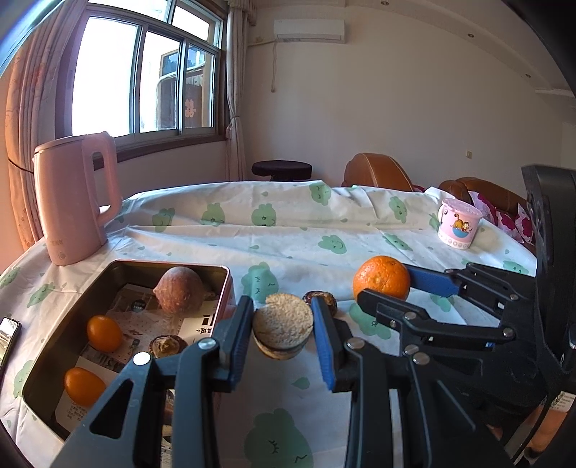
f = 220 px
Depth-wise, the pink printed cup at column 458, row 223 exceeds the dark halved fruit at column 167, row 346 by 19.4 centimetres.
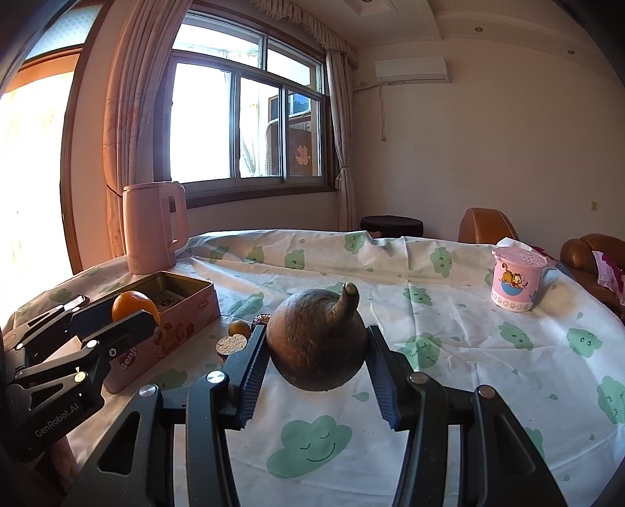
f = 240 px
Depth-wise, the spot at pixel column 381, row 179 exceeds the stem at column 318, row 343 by 231.0 centimetres.
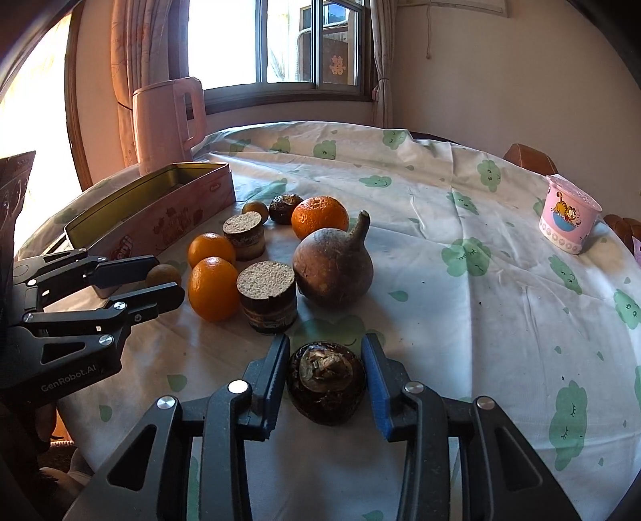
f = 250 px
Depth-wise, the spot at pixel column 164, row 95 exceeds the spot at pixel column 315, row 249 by 18.5 centimetres.
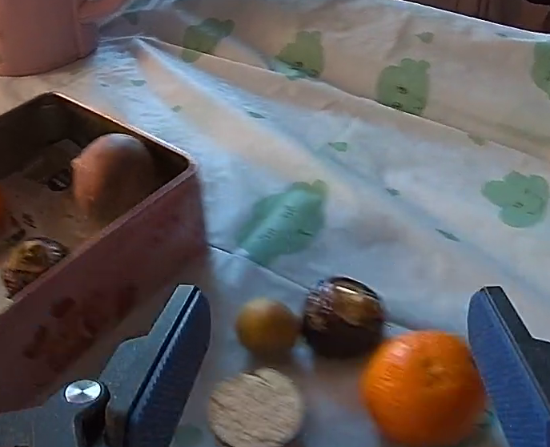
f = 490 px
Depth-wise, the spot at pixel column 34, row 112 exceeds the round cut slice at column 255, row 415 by 13.6 centimetres.
